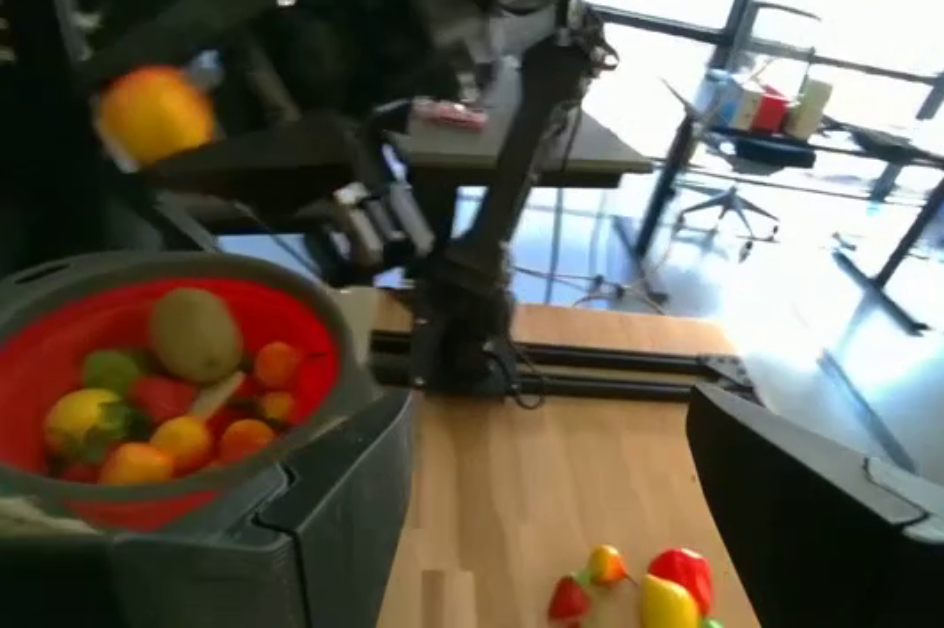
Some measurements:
<question>If the photo were mistakenly rotated 180 degrees and then flipped top-to-bottom, which side of centre would the strainer be on, left or right? Answer in JSON.</question>
<answer>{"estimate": "right"}</answer>
<question>A horizontal line sweeps down the photo from the top edge. Which of the strainer or the orange ball does it touch first? Answer in JSON.</question>
<answer>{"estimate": "the orange ball"}</answer>
<question>Treated as a south-up map, would the orange ball lie to the north of the strainer? Answer in JSON.</question>
<answer>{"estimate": "no"}</answer>
<question>If a flash went off at the camera, which object would its light reach last, the strainer or the orange ball? Answer in JSON.</question>
<answer>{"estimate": "the strainer"}</answer>
<question>Considering only the strainer and the orange ball, is the strainer in the foreground or the background? Answer in JSON.</question>
<answer>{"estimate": "the background"}</answer>
